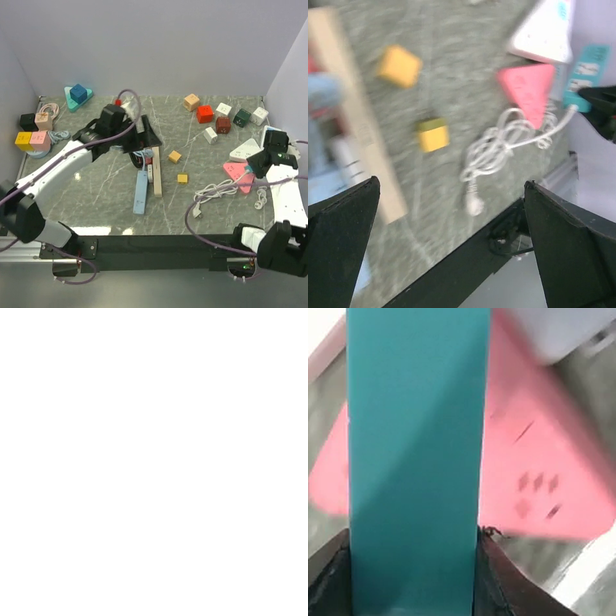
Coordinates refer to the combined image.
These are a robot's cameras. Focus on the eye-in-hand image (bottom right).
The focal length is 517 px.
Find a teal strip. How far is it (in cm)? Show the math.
Pixel: (420, 364)
Opposite edges: (349, 397), (482, 397)
Apparent span = 482 - 349 = 133 px
Physical span ≈ 3.0 cm
Depth = focal length * physical span / apparent span = 517 * 3.0 / 133 = 11.7 cm
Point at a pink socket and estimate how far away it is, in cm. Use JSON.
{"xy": [553, 489], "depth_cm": 22.0}
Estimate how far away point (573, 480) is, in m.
0.21
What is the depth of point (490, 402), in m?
0.21
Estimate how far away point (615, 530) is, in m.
0.25
